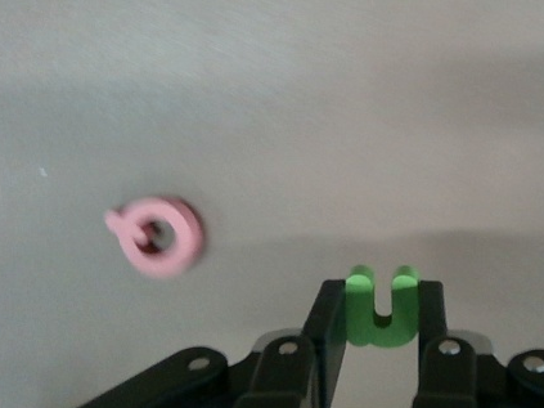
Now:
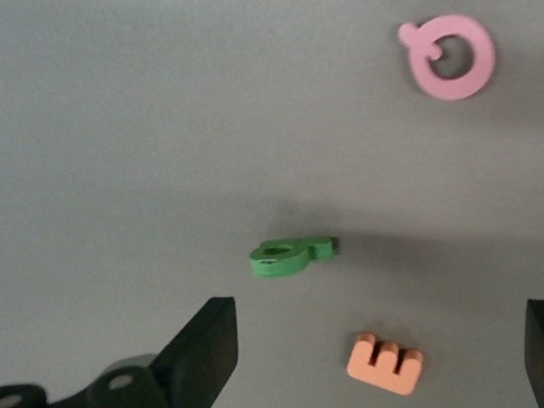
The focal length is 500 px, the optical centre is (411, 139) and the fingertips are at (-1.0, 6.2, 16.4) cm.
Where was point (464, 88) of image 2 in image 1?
[173, 266]
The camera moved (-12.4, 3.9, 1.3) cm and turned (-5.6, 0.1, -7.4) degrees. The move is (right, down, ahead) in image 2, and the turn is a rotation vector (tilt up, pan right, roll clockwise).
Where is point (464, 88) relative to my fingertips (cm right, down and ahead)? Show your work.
In image 1: (173, 266)
Lens distortion: small
With the camera's turn undone = (173, 266) rotated by (5.6, -0.1, 7.4) degrees = (165, 184)
Shift in x = 165 - 464 = -299 px
Pixels from centre = 165 - 411 = -246 px
Depth = (focal length × move right - pixels from centre × move ahead) / shift = (500 × (-12.4) - (-246) × 1.3) / (-299) = (-6200 - (-319.8)) / (-299) = -5880.2 / (-299) = 19.7 cm
Right of the camera = (x - centre x) × depth / focal length = (464 - 411) × 19.7 / 500 = 2.1 cm
Down from the camera = (y - centre y) × depth / focal length = (88 - 139) × 19.7 / 500 = -2.0 cm
Offset = (right, down, depth) - fingertips = (2.1, -2.0, 19.7) - (-1.0, 6.2, 16.4) = (3.1, -8.2, 3.3) cm
Is that point where the fingertips would close? no
